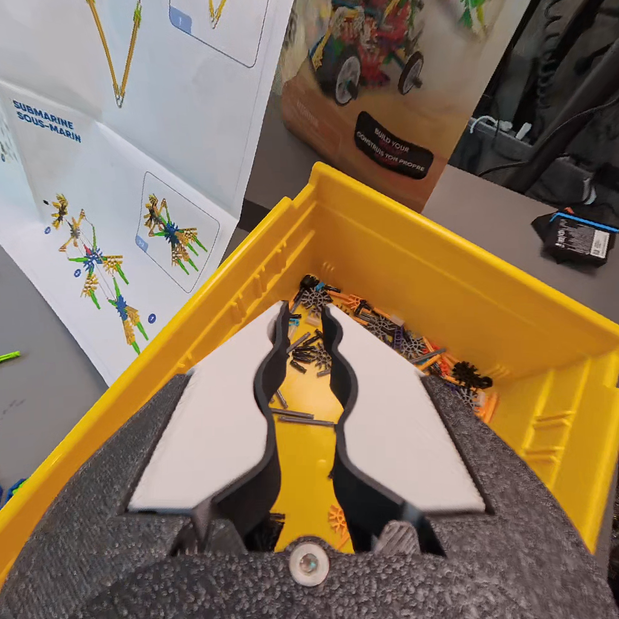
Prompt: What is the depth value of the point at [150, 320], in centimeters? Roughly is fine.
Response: 24 cm

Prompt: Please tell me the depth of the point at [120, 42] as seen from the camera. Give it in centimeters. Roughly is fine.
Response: 20 cm

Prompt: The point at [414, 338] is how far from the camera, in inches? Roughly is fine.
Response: 11 in

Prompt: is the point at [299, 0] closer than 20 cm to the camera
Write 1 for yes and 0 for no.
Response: 0

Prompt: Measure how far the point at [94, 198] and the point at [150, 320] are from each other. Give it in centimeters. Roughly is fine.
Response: 10 cm

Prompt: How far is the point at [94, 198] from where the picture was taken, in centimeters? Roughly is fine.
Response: 26 cm

